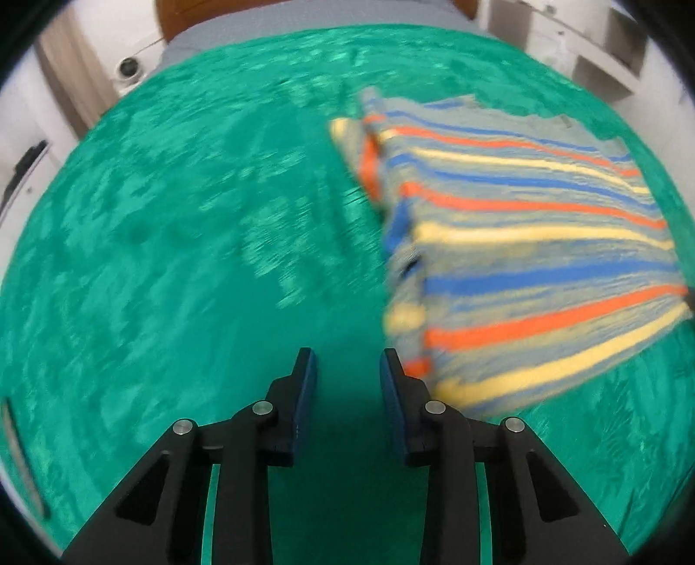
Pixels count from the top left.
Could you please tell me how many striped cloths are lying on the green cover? There is one striped cloth on the green cover.
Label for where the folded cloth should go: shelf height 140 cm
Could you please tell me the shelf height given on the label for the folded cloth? The shelf height given on the label is 140 cm.
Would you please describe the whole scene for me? A grey cloth with orange, yellow and blue stripes lies partly folded on a shiny green cover with a faint pattern. Two dark gripper fingers reach in from the bottom of the view. Some white and brown furnishings can be seen around the edges in the background.
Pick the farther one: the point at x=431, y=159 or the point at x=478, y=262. The point at x=431, y=159.
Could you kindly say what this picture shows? The picture shows a dark two-fingered gripper above a shiny green cover with a striped cloth lying on it.
